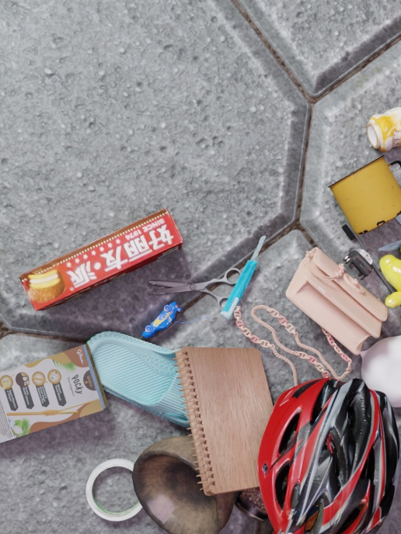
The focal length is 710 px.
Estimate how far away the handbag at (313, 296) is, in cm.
114.3
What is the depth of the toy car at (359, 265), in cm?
112.5
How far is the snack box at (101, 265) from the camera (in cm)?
107.5
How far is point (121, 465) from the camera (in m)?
1.100
